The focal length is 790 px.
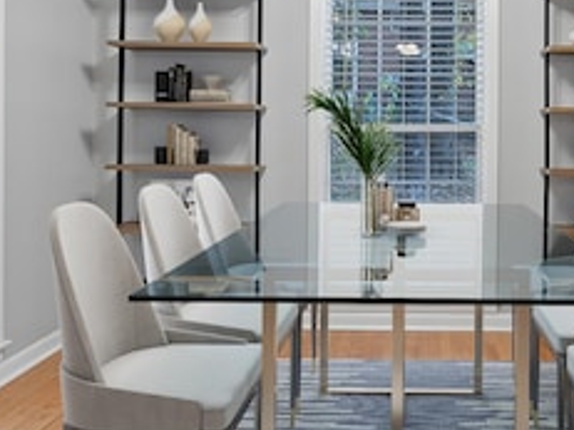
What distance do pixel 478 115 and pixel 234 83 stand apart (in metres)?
1.43

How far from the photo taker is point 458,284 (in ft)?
6.06

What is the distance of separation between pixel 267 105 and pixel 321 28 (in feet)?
1.79

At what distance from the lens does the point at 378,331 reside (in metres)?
4.54

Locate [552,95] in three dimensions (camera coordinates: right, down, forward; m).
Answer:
(1.53, -0.68, 4.33)

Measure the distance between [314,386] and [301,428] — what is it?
0.49 metres

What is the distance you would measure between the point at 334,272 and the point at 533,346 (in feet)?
4.26

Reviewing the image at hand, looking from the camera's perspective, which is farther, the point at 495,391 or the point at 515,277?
the point at 495,391

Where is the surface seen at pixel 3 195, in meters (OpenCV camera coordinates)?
(-1.23, -0.11, 3.77)

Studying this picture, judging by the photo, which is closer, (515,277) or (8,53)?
(515,277)

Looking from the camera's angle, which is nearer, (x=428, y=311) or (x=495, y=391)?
(x=495, y=391)

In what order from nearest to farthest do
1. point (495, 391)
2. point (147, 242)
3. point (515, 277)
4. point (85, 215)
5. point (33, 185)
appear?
point (515, 277), point (85, 215), point (147, 242), point (495, 391), point (33, 185)

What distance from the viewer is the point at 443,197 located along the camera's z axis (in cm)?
464

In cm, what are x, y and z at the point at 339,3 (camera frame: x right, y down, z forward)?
(32, -125, 459)

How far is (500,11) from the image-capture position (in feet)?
14.2

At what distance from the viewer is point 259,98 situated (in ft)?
15.0

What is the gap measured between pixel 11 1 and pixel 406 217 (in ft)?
7.07

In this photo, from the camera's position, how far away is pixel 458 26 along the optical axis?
4.51m

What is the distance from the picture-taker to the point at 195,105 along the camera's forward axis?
4368 mm

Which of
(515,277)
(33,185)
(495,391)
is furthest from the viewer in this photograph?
(33,185)

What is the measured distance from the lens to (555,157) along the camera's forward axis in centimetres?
437

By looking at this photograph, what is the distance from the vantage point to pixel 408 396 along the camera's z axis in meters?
3.44

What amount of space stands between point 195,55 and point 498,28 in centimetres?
175
